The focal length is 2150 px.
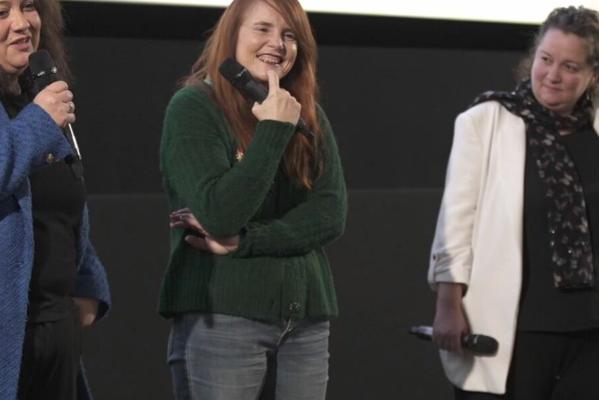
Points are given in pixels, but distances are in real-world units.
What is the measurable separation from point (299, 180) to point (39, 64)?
0.90m

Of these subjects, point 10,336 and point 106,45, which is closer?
point 10,336

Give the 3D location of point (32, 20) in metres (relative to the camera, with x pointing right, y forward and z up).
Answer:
(-0.47, 3.82, 0.32)

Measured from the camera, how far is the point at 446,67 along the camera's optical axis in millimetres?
7558

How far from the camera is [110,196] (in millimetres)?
6696

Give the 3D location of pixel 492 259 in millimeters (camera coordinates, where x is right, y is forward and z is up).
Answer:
(465, 5215, -143)

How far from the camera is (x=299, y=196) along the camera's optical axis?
14.7 ft

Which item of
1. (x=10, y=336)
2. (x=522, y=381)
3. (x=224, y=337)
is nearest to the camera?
(x=10, y=336)

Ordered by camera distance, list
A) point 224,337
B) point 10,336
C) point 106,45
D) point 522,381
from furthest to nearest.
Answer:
point 106,45, point 522,381, point 224,337, point 10,336

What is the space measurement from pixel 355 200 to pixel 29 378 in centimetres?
374

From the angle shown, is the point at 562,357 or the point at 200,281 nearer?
the point at 200,281

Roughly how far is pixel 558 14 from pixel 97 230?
176 centimetres

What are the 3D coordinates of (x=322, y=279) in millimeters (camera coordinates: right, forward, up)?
(48, 4433, -163)

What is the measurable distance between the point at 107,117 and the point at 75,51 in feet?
0.84

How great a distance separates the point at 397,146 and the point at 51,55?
3.50 meters

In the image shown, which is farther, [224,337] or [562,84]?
[562,84]

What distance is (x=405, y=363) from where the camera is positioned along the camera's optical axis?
761cm

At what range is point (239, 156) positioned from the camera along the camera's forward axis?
4326 millimetres

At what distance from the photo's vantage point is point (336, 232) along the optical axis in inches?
176

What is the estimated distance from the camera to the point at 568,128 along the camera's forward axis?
5493mm

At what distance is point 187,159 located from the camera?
419 centimetres

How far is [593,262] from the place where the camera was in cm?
530

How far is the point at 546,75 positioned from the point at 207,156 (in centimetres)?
154
